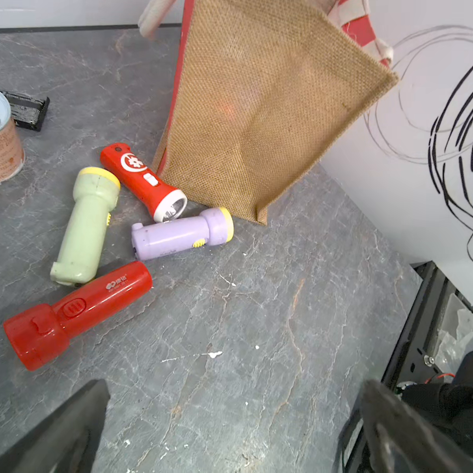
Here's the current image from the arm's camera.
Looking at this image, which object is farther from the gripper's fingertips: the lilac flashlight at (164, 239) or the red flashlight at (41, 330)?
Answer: The lilac flashlight
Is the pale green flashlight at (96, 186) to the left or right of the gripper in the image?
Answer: Left
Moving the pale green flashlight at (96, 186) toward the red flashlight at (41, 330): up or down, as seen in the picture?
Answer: Down
